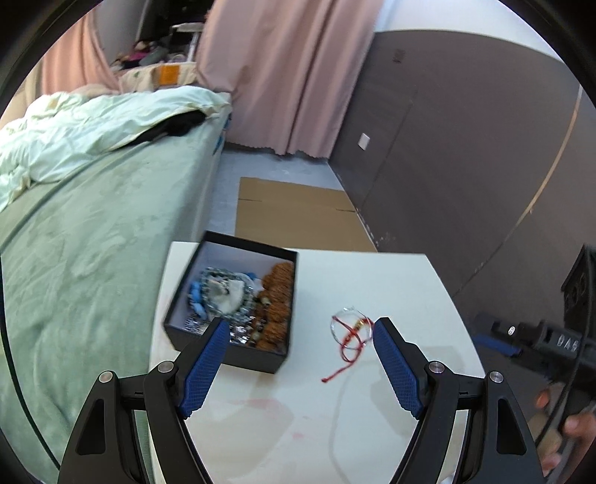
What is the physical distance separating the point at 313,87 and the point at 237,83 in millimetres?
479

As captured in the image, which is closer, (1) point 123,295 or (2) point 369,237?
(1) point 123,295

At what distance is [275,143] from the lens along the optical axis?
56.82 inches

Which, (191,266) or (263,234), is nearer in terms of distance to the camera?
(191,266)

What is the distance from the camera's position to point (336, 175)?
1.547m

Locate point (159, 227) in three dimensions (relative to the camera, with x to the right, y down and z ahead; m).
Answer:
(-0.206, -0.046, 0.289)

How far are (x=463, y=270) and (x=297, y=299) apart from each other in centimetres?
63.9

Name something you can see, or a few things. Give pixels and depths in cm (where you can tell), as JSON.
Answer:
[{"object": "table", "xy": [391, 283], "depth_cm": 32.4}, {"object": "green bed", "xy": [86, 231]}, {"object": "black box", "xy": [256, 359], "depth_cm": 17.1}]

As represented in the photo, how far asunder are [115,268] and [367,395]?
32.7cm

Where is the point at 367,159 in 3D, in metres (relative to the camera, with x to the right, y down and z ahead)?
(0.382, -0.566, 1.174)

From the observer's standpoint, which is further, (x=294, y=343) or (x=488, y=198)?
(x=488, y=198)

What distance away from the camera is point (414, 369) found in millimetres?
70

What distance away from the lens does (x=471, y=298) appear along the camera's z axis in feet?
1.882

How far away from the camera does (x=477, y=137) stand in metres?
0.512

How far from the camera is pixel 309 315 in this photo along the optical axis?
0.257m

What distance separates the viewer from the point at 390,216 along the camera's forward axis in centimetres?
100.4

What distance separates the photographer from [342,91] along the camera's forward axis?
1196mm

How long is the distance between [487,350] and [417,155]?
2.599 ft
